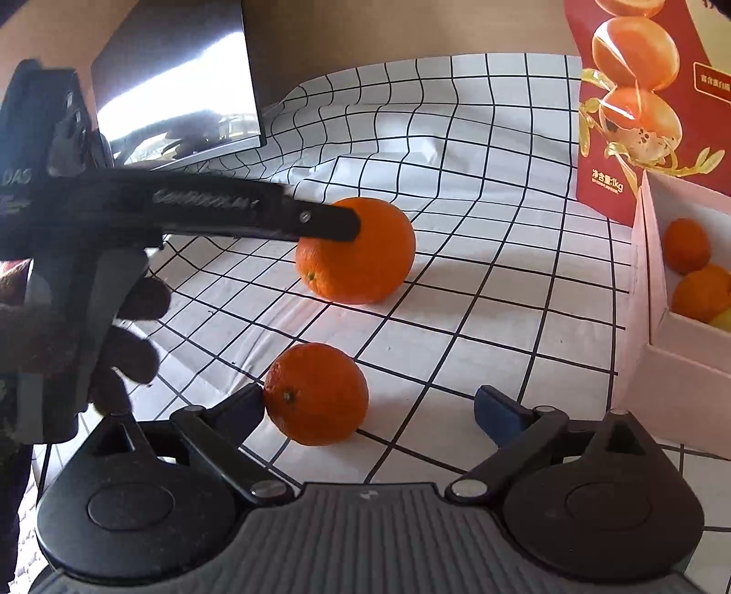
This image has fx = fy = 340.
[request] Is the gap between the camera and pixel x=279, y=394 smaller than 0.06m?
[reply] nope
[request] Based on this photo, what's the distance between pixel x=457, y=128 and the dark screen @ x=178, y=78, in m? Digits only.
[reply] 0.449
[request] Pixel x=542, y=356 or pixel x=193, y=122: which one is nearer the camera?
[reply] pixel x=542, y=356
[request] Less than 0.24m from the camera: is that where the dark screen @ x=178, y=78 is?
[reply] nope
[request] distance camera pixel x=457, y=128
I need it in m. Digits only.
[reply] 0.340
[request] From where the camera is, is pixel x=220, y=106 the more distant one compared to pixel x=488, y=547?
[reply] yep
